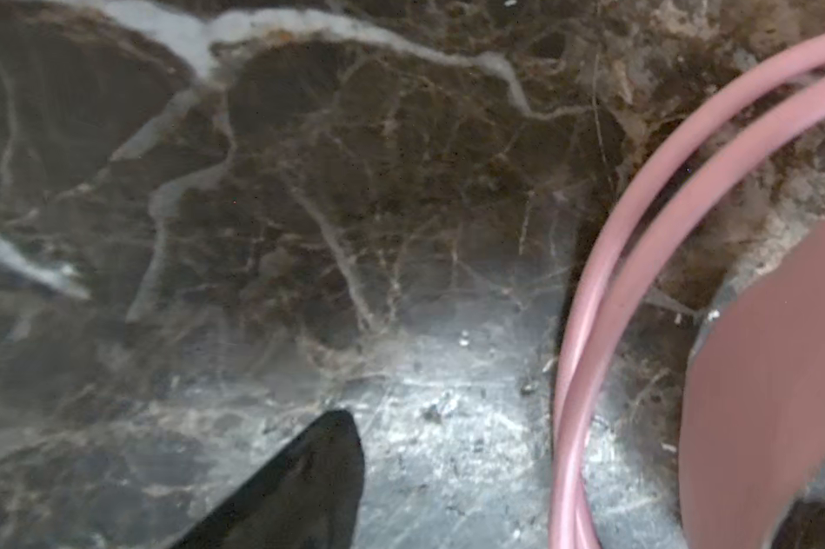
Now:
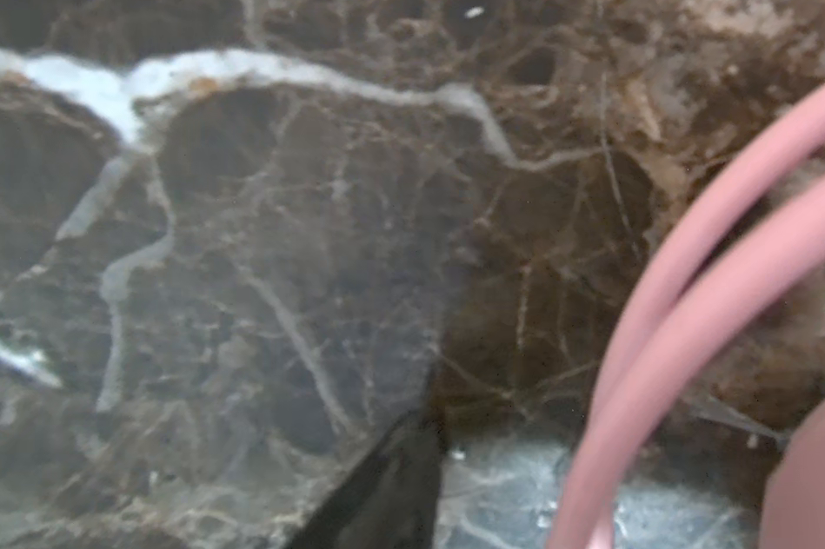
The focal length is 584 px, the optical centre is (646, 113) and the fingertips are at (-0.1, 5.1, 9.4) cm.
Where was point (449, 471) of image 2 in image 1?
[455, 356]
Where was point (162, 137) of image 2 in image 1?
[234, 76]
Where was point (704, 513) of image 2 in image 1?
[642, 375]
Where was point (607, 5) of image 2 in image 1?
[603, 8]
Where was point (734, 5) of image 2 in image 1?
[684, 17]
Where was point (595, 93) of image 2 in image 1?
[590, 67]
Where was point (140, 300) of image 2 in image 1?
[189, 217]
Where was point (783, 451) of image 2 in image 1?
[699, 325]
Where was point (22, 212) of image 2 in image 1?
[76, 134]
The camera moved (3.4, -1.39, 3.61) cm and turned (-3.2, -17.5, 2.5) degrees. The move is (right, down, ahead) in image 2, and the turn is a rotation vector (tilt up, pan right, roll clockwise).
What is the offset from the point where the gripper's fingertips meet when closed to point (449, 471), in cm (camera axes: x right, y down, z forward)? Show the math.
Same point in image 1: (455, 356)
Lens distortion: small
With the camera's turn undone = (455, 356) rotated by (3.2, 17.5, -2.5) degrees = (651, 312)
Shift in x = 651 − 449 = 202 px
Pixels from centre = 651 − 646 = 5 px
Depth = (focal length × move right − pixels from centre × move ahead) ÷ shift = (584 × 3.4 − 5 × 3.61) ÷ 202 = (1985.6 − 18.05) ÷ 202 = 1967.55 ÷ 202 = 9.7 cm
Right of the camera ≈ -3.3 cm
Down from the camera ≈ 5.6 cm
Offset = (right, down, depth) − fingertips = (-3.3, 5.6, 9.7) − (-0.1, 5.1, 9.4) = (-3.2, 0.5, 0.3) cm
Between the fingers? maybe
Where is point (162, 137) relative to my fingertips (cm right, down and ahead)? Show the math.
Same point in image 1: (234, 76)
Lens distortion: small
With the camera's turn undone = (234, 76) rotated by (3.2, 17.5, -2.5) degrees = (457, 63)
Shift in x = 457 − 162 = 295 px
Pixels from centre = 457 − 646 = -189 px
Depth = (focal length × move right − pixels from centre × move ahead) ÷ shift = (584 × 3.4 − (-189) × 3.61) ÷ 295 = (1985.6 − (-682.29)) ÷ 295 = 2667.89 ÷ 295 = 9.0 cm
Right of the camera = (x − centre x) × depth ÷ focal length = (162 − 646) × 9.0 ÷ 584 = -7.5 cm
Down from the camera = (y − centre y) × depth ÷ focal length = (137 − 113) × 9.0 ÷ 584 = 0.4 cm
Offset = (right, down, depth) − fingertips = (-7.5, 0.4, 9.0) − (-0.1, 5.1, 9.4) = (-7.4, -4.7, -0.4) cm
Between the fingers? no
